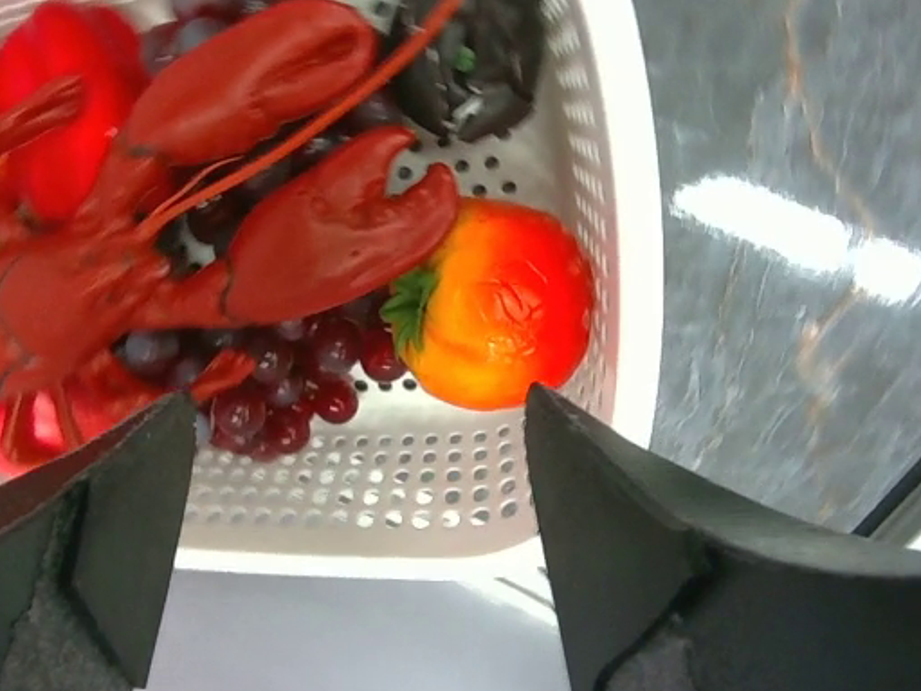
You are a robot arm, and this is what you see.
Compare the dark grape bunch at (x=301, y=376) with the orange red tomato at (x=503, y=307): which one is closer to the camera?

orange red tomato

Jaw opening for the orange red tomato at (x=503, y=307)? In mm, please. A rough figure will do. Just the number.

60

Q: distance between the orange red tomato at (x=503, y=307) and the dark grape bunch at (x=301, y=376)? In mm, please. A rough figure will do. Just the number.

113

